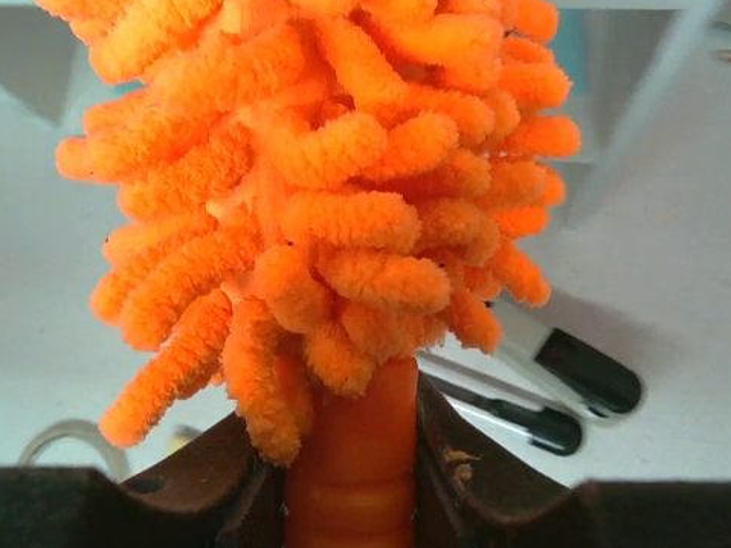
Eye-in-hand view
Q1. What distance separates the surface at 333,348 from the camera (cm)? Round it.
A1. I'd say 9 cm.

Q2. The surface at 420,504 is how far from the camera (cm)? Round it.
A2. I'd estimate 9 cm.

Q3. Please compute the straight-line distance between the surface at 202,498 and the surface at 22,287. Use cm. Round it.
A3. About 49 cm apart.

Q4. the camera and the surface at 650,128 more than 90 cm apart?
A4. no

